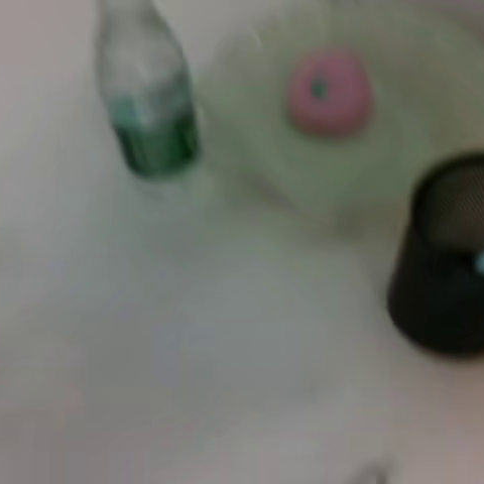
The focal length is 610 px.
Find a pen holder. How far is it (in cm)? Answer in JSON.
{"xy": [473, 204], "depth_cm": 35.1}
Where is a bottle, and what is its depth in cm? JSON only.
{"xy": [141, 68], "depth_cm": 38.3}
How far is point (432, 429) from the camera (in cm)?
34.2
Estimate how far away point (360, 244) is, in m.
0.420
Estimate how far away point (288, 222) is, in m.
0.438
